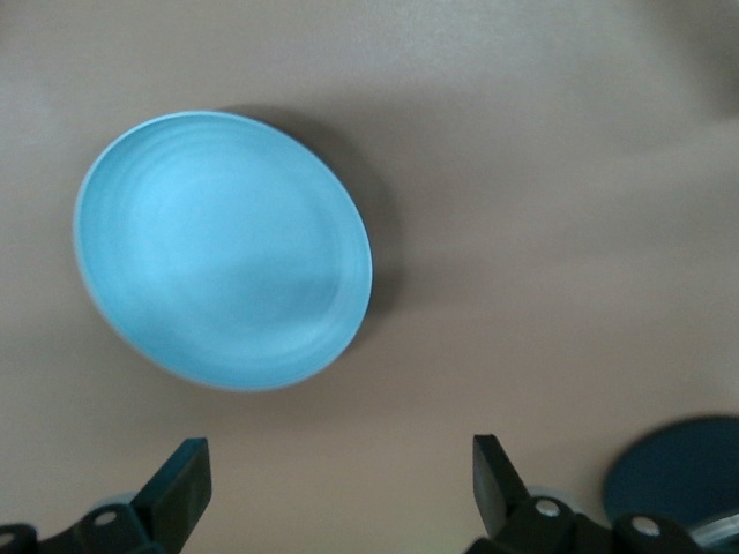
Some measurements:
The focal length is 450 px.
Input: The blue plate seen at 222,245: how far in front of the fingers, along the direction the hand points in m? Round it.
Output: 0.16 m.
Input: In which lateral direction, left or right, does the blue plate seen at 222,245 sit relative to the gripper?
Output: Left.
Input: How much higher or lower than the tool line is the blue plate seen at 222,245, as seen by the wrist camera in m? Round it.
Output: 0.07 m up.
